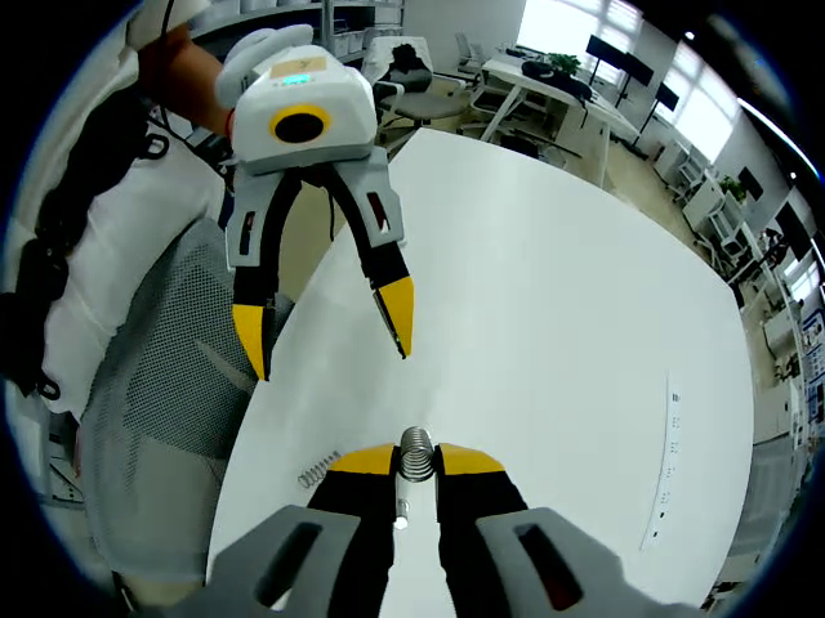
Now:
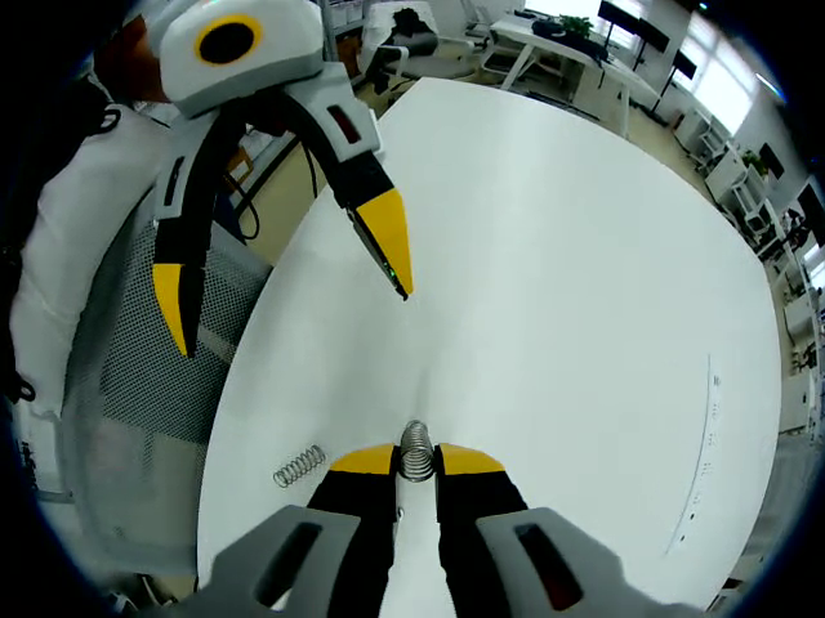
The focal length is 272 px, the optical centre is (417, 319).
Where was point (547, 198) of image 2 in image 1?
[525, 253]
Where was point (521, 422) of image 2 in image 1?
[499, 436]
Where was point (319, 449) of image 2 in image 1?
[337, 458]
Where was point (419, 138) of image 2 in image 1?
[419, 194]
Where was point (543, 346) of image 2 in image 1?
[516, 377]
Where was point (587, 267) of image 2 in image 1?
[555, 312]
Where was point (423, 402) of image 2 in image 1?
[422, 419]
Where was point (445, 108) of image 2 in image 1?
[442, 163]
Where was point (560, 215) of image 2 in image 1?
[535, 268]
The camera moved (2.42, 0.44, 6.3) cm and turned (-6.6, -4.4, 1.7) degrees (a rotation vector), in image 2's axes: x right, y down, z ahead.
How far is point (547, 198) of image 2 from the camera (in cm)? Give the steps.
Match in image 1: (525, 253)
Lens distortion: too large to triangulate
Depth by eye: about 28.6 cm
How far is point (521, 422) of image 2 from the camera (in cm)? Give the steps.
Match in image 1: (499, 436)
Lens distortion: too large to triangulate
Depth by eye: about 20.6 cm
